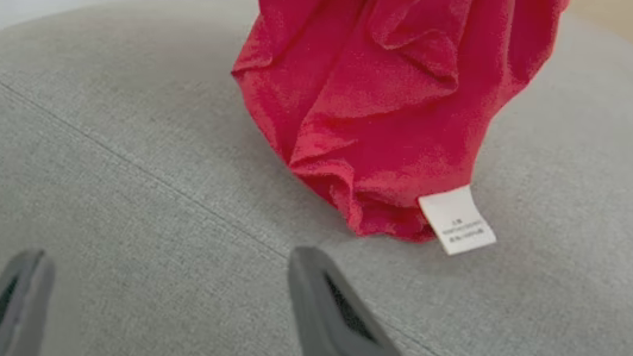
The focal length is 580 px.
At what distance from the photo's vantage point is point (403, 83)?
0.298 m

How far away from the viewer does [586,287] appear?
1.079 ft

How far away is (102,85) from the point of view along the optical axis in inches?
13.64

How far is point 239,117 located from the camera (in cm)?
35.3

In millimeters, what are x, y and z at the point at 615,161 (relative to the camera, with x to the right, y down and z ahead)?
(201, -10, 466)

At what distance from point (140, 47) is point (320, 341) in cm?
33.9

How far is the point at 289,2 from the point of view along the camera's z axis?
30.2 centimetres

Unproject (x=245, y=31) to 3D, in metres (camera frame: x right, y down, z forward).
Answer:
(-0.054, -0.112, 0.452)

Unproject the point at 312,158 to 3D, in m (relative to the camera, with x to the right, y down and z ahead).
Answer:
(-0.003, -0.009, 0.299)

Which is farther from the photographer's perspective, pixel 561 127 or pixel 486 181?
pixel 561 127

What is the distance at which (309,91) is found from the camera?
1.020 ft

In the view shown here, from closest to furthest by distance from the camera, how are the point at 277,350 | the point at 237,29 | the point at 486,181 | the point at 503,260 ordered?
the point at 277,350 < the point at 503,260 < the point at 486,181 < the point at 237,29

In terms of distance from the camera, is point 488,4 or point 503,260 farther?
point 503,260

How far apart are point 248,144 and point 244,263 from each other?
76mm

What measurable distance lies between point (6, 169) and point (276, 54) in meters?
0.174

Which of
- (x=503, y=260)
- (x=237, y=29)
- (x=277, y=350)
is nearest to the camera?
(x=277, y=350)

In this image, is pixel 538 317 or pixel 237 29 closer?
pixel 538 317

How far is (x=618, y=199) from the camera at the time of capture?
1.374 feet

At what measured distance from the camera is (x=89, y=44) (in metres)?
0.376

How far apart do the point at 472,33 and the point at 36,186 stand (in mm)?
241

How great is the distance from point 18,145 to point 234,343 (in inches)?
6.94

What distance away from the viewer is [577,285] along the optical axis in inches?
12.91

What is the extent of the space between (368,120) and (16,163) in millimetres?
203
